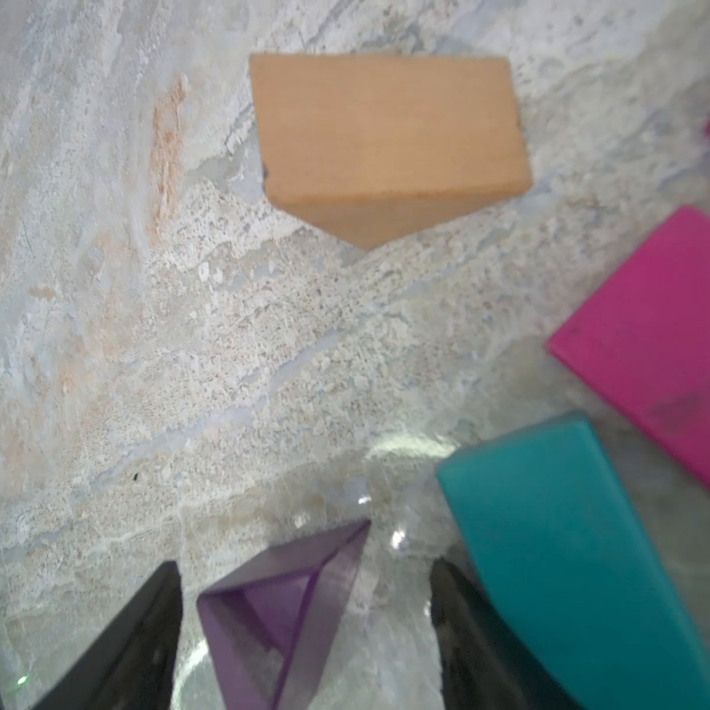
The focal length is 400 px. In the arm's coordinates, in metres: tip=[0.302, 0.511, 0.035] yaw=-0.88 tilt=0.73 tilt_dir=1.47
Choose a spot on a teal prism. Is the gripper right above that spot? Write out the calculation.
Teal prism: at (567, 552)
Going straight down, the gripper lands at: (314, 582)
Gap right in the image ≈ 0.052 m
Gap up in the image ≈ 0.017 m
Image right, in the arm's axes = (cos(yaw), sin(yaw)) = (cos(-0.88), sin(-0.88)) = (0.637, -0.771)
Image up, in the arm's axes = (-sin(yaw), cos(yaw)) = (0.771, 0.637)
Move = gap right × image right + gap up × image up = 0.052 × (0.637, -0.771) + 0.017 × (0.771, 0.637) = (0.046, -0.029) m
Target = tip + move = (0.302, 0.511) + (0.046, -0.029) = (0.348, 0.482) m
Distance to move = √(0.046² + (-0.029)²) = 0.054 m
Lined up (within 0.02 m)? 0.054 ≥ 0.02, so no
